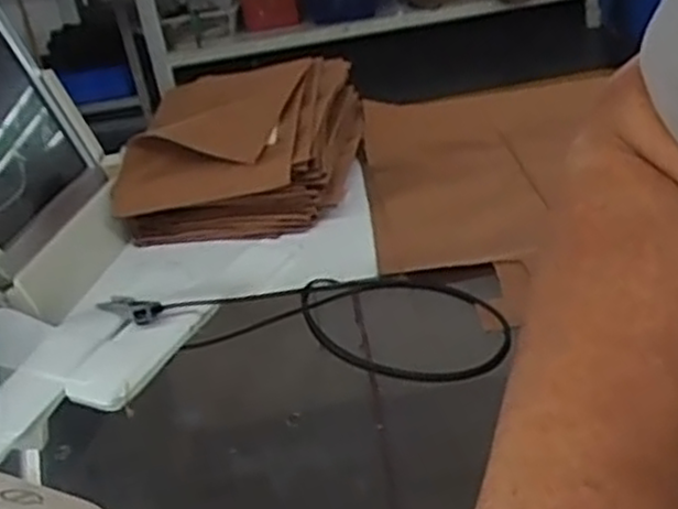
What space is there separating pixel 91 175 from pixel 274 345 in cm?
22.6

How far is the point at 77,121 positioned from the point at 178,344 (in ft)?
0.70

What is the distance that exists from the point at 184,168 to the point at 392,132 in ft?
0.66

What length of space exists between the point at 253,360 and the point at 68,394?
117 millimetres

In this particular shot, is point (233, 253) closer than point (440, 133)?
Yes

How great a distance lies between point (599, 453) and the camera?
274 mm

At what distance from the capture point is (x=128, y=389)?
0.45 m

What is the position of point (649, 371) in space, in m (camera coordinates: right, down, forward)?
(0.108, 0.041, 0.292)

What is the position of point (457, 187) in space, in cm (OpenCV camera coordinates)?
(9.4, -5.3, 65.8)

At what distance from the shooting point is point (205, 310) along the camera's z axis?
0.51 metres

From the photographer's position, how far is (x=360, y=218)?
653mm

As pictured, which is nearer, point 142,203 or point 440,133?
point 142,203

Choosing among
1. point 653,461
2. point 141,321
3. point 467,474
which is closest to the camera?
point 653,461

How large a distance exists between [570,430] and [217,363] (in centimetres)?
27.9

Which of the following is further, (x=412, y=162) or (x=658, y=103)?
(x=412, y=162)

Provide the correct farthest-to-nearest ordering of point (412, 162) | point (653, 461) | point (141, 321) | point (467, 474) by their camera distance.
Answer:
point (412, 162)
point (467, 474)
point (141, 321)
point (653, 461)

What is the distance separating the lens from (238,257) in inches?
24.13

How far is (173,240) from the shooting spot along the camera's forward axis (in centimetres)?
63.9

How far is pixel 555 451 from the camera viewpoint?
0.28 m

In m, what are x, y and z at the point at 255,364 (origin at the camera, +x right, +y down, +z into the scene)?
(-0.053, 0.069, 0.520)

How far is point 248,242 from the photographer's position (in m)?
0.63

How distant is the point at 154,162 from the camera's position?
62.7 cm

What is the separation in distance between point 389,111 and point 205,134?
0.17m
